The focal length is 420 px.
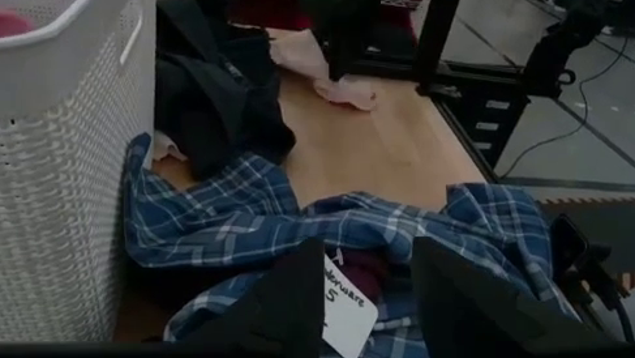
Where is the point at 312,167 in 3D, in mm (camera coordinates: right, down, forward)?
(-5, -12, 479)

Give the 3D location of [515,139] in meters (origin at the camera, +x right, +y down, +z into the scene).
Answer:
(1.220, -0.244, 2.551)

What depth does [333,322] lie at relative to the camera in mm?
198

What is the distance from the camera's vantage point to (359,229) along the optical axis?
22.6 centimetres

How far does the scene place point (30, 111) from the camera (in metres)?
0.139

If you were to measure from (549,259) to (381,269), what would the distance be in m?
0.220

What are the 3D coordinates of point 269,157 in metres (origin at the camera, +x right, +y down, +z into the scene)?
(-0.051, -0.023, 0.451)

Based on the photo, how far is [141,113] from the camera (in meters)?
0.318

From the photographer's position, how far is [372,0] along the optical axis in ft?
1.685

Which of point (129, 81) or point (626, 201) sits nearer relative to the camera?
point (129, 81)

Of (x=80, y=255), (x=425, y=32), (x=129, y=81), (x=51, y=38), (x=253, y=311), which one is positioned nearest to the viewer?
(x=253, y=311)

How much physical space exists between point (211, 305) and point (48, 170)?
0.085 m

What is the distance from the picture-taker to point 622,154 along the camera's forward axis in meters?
2.609

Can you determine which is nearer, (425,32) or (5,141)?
(5,141)

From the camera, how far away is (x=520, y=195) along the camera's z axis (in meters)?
0.412

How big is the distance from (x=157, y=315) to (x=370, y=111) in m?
0.424

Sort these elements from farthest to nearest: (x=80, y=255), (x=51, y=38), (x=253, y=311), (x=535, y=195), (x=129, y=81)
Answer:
(x=535, y=195), (x=129, y=81), (x=80, y=255), (x=51, y=38), (x=253, y=311)

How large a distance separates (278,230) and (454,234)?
0.373ft

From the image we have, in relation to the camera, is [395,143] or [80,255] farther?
[395,143]

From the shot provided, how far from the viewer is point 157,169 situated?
1.403ft

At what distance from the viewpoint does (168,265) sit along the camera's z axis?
238mm

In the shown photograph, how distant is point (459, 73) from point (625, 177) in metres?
2.230

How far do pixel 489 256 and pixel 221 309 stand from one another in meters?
0.163
